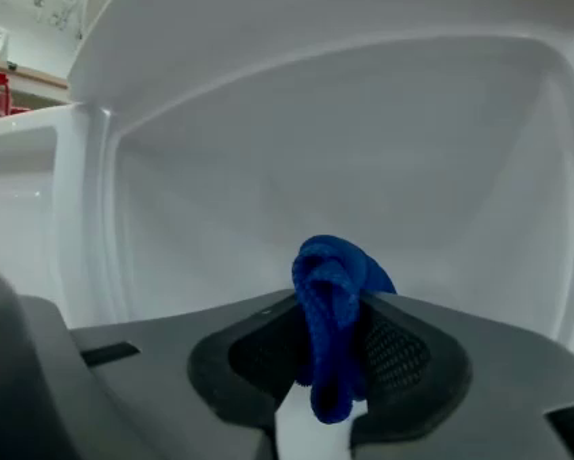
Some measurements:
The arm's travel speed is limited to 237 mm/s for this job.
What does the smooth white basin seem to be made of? Glossy molded plastic
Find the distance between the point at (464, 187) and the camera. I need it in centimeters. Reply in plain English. The scene depth at the point at (464, 187) is 14.1 centimetres.
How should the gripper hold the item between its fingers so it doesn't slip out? Pinch a thick, bunched part firmly
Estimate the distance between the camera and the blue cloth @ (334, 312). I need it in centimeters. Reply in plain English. The estimated depth of the blue cloth @ (334, 312) from the camera is 9.7 centimetres.
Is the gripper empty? No, it is holding something between its fingers.
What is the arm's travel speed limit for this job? 237 mm/s
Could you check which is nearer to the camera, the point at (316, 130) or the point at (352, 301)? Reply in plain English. From the camera's viewpoint, the closer of the point at (316, 130) and the point at (352, 301) is the point at (352, 301).
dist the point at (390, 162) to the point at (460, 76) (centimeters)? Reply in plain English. As the crow flies, the point at (390, 162) to the point at (460, 76) is 11.4 centimetres.
